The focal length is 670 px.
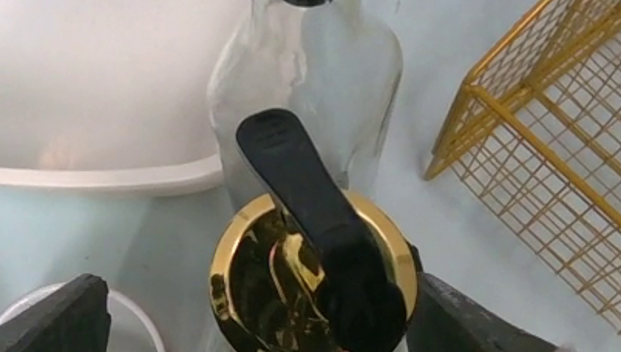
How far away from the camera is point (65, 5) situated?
0.448 metres

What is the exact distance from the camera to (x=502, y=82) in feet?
1.166

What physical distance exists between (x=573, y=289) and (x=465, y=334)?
29.9 cm

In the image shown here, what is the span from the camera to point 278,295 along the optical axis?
11.2cm

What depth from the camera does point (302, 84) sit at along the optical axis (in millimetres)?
191

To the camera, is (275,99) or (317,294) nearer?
(317,294)

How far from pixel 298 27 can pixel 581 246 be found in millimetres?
275

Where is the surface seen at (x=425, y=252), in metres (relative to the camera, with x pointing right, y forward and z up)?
(0.065, 0.384, -0.044)

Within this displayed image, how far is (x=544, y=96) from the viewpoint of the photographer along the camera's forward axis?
41.4cm

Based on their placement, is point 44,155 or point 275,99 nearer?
point 275,99

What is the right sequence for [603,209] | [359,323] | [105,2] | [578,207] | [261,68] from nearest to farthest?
[359,323]
[261,68]
[603,209]
[578,207]
[105,2]

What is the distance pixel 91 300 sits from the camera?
0.127 metres

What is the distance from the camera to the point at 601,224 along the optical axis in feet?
1.287

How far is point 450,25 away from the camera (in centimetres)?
44.7

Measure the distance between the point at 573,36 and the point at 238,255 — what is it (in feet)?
1.026

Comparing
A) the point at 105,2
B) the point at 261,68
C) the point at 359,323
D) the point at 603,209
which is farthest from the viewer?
the point at 105,2

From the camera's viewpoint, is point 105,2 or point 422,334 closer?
point 422,334

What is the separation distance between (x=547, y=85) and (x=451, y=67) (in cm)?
5.8

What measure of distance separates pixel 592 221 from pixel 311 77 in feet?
0.869

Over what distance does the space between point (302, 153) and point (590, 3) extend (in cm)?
30.2

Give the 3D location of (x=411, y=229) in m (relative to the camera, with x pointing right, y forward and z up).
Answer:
(0.058, 0.390, -0.031)

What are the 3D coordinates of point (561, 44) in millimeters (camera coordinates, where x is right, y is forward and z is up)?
(132, 367, 69)

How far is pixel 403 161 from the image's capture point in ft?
1.335
